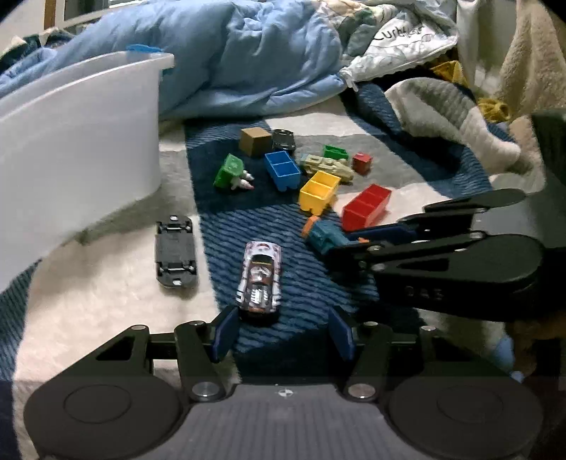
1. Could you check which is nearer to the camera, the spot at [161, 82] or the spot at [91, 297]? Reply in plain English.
The nearer one is the spot at [91, 297].
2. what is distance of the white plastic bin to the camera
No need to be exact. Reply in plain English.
Approximately 14 cm.
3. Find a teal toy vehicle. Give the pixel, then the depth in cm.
[324, 235], 20 cm
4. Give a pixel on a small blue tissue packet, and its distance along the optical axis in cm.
This image doesn't seem to have a small blue tissue packet in it.
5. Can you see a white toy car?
Yes
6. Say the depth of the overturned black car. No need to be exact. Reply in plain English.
The depth is 18 cm.
